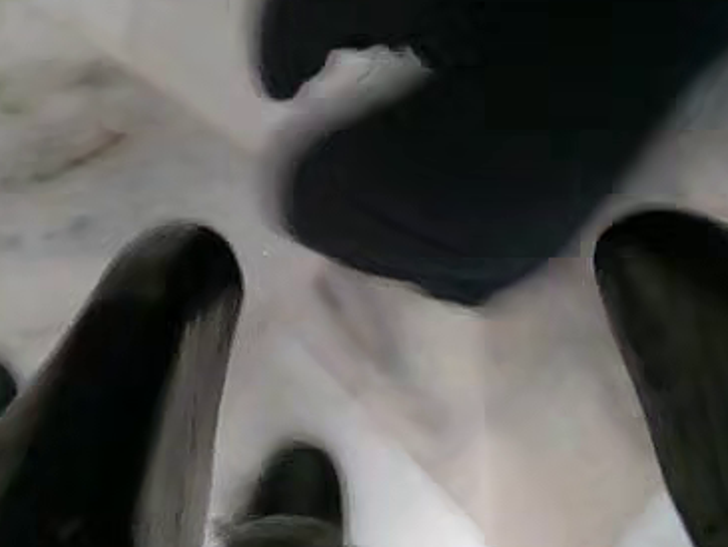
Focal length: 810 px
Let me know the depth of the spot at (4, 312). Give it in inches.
In camera coordinates, the spot at (4, 312) has a depth of 25.1 in.
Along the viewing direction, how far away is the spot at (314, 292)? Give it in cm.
Along the camera's viewing axis, the spot at (314, 292) is 63.8 cm out.
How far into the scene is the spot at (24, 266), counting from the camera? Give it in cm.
The camera sees the spot at (24, 266) at a depth of 63.7 cm.
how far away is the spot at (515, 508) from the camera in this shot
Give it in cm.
The range from the camera to the spot at (515, 508) is 64.1 cm.
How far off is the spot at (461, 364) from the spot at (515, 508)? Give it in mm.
The real-world distance between the spot at (515, 508) and the spot at (461, 364) is approximately 116 mm.
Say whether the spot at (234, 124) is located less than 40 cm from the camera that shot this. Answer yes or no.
No
